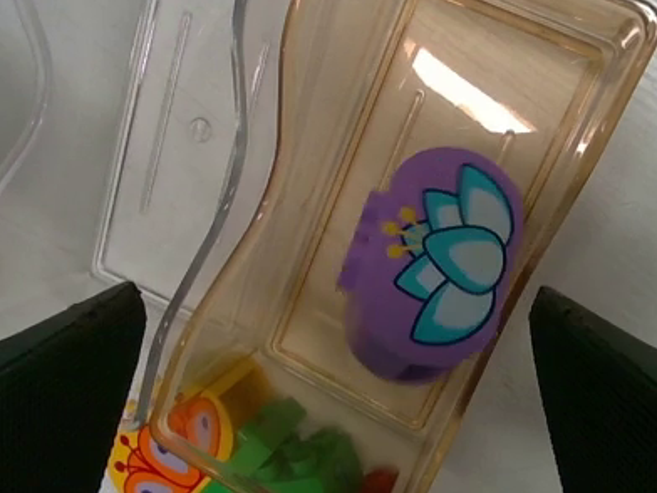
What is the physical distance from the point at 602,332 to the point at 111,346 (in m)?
0.094

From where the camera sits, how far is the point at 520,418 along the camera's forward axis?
22.5 centimetres

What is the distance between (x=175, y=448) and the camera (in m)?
0.199

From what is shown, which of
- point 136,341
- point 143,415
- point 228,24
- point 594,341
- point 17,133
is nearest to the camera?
point 594,341

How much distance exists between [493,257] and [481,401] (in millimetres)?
82

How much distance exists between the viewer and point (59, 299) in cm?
28.9

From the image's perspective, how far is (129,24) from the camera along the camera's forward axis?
0.812ft

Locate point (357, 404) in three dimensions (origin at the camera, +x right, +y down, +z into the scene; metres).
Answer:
(0.011, 0.058, 0.245)

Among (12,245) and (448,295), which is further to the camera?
(12,245)

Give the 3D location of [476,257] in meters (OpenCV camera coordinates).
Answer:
(0.038, 0.003, 0.165)

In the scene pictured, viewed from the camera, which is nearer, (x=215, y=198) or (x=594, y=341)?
(x=594, y=341)

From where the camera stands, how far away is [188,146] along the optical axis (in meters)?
0.249

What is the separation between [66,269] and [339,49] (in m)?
0.152

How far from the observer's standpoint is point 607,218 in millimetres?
201

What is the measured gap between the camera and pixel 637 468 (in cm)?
9.1

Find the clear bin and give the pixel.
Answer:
[126,67]

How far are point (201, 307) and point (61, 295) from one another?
0.407 ft

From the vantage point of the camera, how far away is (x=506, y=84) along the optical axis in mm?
203
